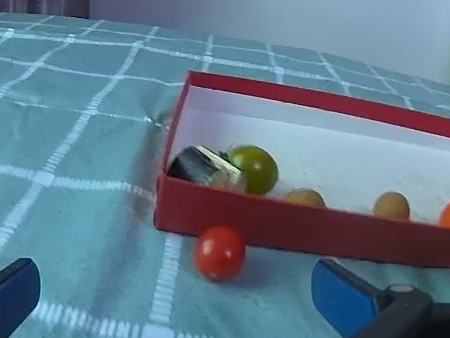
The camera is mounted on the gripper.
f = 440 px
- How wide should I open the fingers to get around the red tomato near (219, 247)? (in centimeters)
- Maybe 2.5cm.
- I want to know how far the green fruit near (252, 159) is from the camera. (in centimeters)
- Maybe 26.2cm.
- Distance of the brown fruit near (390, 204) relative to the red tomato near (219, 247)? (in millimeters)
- It's about 120mm.
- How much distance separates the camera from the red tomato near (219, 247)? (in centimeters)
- 20.5cm from the camera.
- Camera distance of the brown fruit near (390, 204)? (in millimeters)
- It's about 248mm away.
